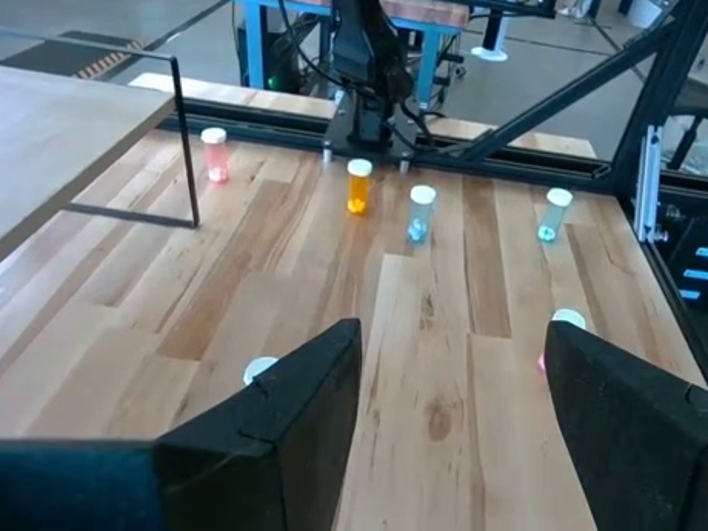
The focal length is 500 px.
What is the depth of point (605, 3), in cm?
496.5
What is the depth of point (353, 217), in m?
0.598
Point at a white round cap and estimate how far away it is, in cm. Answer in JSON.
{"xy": [559, 197], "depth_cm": 58.4}
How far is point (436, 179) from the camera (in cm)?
69.3
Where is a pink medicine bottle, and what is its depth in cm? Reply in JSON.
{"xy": [214, 136], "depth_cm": 59.2}
